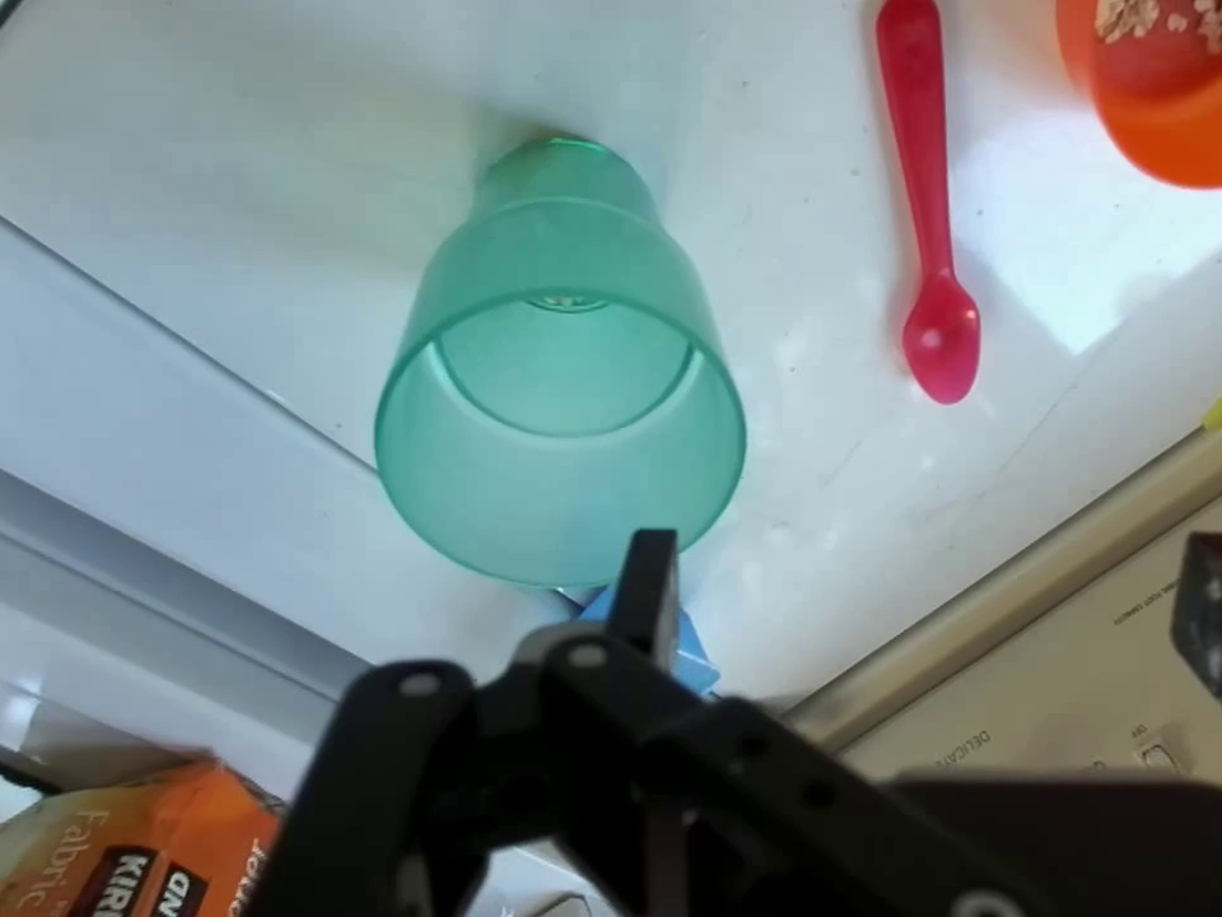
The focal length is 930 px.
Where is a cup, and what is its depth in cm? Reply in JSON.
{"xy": [564, 368], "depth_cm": 29.6}
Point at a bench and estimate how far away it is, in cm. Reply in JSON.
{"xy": [794, 78], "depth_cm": 31.7}
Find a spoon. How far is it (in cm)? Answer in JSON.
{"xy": [924, 167], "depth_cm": 33.3}
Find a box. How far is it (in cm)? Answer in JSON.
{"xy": [183, 820], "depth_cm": 42.6}
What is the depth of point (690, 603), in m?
0.45
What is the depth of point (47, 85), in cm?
28.4
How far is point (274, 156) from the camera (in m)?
0.30
